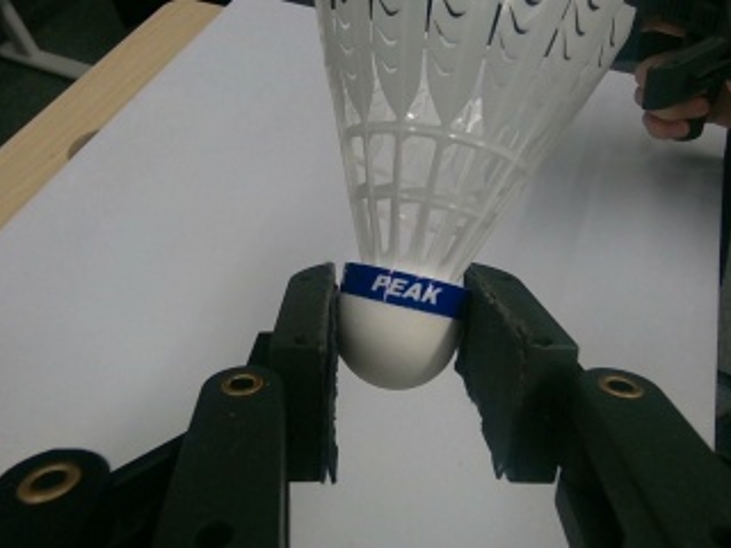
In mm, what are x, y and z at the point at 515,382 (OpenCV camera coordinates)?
(23, 17, 76)

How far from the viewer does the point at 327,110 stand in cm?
44.5

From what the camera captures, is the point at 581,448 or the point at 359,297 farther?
the point at 359,297

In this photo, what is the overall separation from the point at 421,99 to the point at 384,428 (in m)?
0.241

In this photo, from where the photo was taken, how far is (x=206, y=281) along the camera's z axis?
0.344m

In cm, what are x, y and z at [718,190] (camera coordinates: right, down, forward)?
(27.4, -6.5, 38.7)

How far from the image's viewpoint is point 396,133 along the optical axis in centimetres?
8.1

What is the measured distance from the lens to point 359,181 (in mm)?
91

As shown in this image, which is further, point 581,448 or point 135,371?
point 135,371

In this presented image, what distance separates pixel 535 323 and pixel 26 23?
2414mm

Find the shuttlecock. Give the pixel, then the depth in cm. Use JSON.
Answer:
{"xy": [444, 147], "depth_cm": 8.1}

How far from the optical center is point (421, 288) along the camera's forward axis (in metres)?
0.089

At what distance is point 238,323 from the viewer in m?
0.327

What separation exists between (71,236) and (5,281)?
0.054 m

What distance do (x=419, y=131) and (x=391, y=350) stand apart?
39 millimetres

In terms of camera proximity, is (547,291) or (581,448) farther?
(547,291)

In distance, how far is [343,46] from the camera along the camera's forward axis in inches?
3.22

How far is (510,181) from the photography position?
8.7 cm
